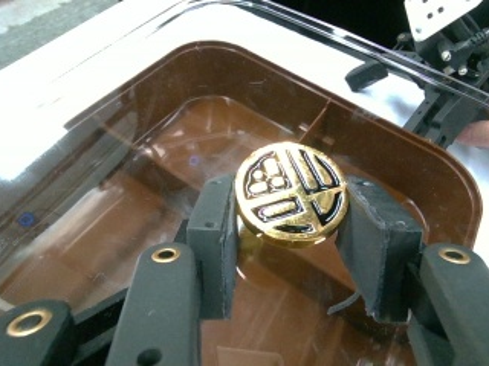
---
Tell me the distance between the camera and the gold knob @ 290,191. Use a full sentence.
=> Measured from the camera, the gold knob @ 290,191 is 3.8 inches away.
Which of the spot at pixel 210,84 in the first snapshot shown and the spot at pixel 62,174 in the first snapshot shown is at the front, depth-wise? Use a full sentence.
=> Of the spot at pixel 210,84 in the first snapshot shown and the spot at pixel 62,174 in the first snapshot shown, the shallower in depth is the spot at pixel 62,174 in the first snapshot shown.
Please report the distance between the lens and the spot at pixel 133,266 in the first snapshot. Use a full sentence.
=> The picture puts the spot at pixel 133,266 in the first snapshot at a depth of 9.2 inches.
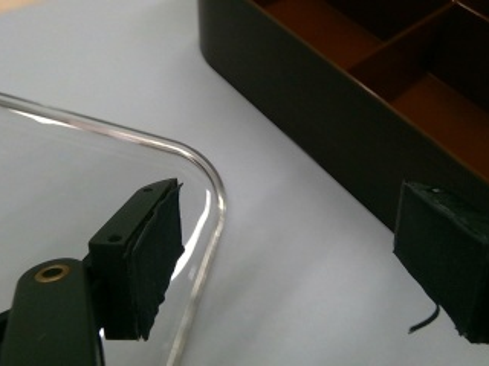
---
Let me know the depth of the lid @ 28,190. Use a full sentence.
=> Looking through the camera, the lid @ 28,190 is about 6.9 inches away.
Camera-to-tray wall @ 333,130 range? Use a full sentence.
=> From the lens, the tray wall @ 333,130 is about 6.6 inches away.
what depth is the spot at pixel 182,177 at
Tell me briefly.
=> The spot at pixel 182,177 sits 7.3 inches from the camera.
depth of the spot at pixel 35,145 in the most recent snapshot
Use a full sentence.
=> Along the camera's viewing axis, the spot at pixel 35,145 in the most recent snapshot is 7.4 inches out.
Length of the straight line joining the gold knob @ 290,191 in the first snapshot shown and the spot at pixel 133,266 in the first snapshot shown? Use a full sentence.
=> The straight-line distance between the gold knob @ 290,191 in the first snapshot shown and the spot at pixel 133,266 in the first snapshot shown is 6.8 inches.
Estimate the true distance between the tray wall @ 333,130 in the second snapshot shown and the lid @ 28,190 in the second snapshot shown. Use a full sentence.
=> Between the tray wall @ 333,130 in the second snapshot shown and the lid @ 28,190 in the second snapshot shown, the distance is 6.3 inches.
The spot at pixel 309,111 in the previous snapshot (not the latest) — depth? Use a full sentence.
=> Seen from the camera, the spot at pixel 309,111 in the previous snapshot (not the latest) lies at a depth of 11.0 inches.
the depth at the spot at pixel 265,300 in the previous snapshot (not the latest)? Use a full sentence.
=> Relative to the camera, the spot at pixel 265,300 in the previous snapshot (not the latest) sits at a depth of 8.9 inches.
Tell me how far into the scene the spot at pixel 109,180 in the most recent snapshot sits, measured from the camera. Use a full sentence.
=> From the lens, the spot at pixel 109,180 in the most recent snapshot is about 7.1 inches away.
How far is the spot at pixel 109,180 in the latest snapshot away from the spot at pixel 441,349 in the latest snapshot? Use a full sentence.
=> The distance separating the spot at pixel 109,180 in the latest snapshot and the spot at pixel 441,349 in the latest snapshot is roughly 7.2 inches.
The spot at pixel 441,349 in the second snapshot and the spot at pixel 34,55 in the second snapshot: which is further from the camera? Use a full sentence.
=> Looking at the spot at pixel 441,349 in the second snapshot and the spot at pixel 34,55 in the second snapshot, the one further back is the spot at pixel 34,55 in the second snapshot.
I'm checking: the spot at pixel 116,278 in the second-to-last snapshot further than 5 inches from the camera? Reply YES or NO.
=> YES
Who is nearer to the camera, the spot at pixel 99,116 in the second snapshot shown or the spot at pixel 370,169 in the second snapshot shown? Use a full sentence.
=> Of the spot at pixel 99,116 in the second snapshot shown and the spot at pixel 370,169 in the second snapshot shown, the one in front from the camera's view is the spot at pixel 370,169 in the second snapshot shown.
